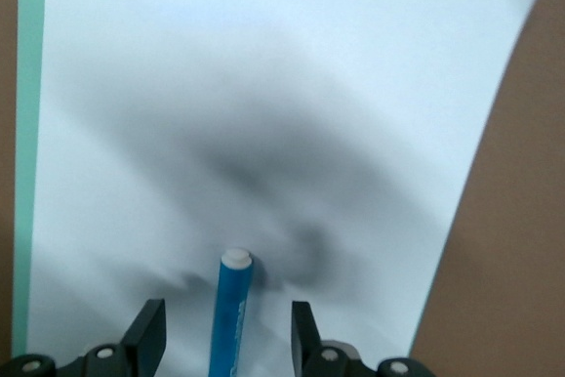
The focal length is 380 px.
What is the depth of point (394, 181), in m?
0.181
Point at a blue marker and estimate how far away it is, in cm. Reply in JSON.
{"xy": [236, 263], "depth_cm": 18.8}
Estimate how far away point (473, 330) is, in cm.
19.8
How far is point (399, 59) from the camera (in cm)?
16.8
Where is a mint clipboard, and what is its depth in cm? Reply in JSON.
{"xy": [28, 97], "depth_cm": 18.4}
